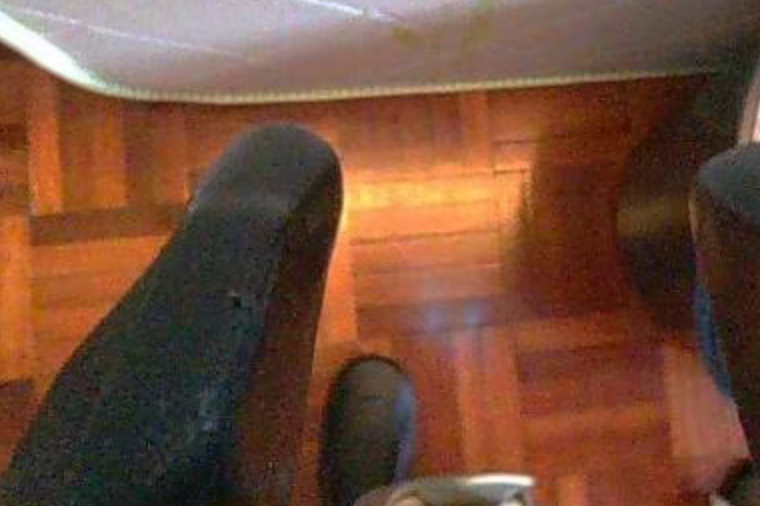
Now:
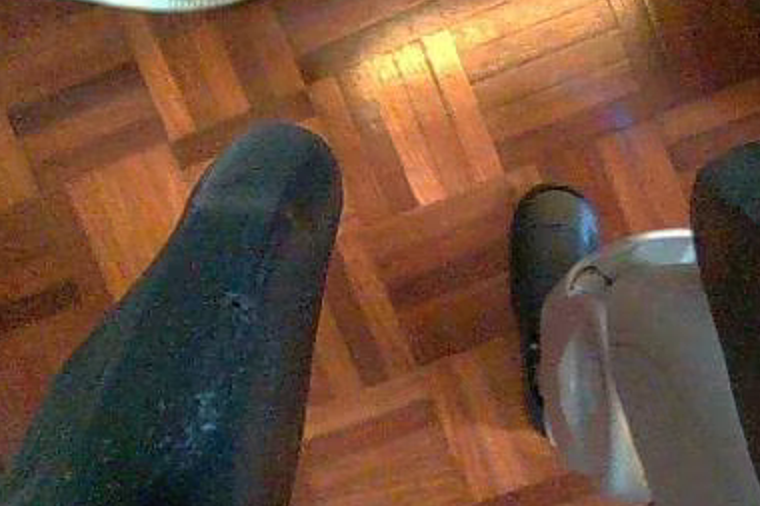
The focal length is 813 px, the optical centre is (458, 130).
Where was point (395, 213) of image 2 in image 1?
hidden
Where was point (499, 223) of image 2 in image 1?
[334, 388]
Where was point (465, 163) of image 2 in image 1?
[319, 319]
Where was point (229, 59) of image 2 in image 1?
[121, 152]
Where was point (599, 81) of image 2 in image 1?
[467, 276]
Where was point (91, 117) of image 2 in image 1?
out of view
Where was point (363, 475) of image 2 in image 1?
out of view
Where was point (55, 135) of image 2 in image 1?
out of view
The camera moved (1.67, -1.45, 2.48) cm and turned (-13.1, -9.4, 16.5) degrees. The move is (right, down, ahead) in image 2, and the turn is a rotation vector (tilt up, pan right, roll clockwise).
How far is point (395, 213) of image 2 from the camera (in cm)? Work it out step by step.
In image 1: hidden, so can't triangulate
Depth ≈ 65.2 cm
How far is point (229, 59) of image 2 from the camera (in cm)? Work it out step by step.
In image 1: (121, 152)
Lens distortion: small
Without the rotation = (121, 152) rotated by (13.1, 9.4, -16.5) degrees = (258, 43)
Parallax in x = 258 − 229 = 29 px
Pixels from centre = 258 − 458 = -200 px
Depth = (focal length × move right − pixels from centre × move ahead) ÷ parallax = (813 × 1.67 − (-200) × 2.48) ÷ 29 = (1357.71 − (-496)) ÷ 29 = 1853.71 ÷ 29 = 63.9 cm
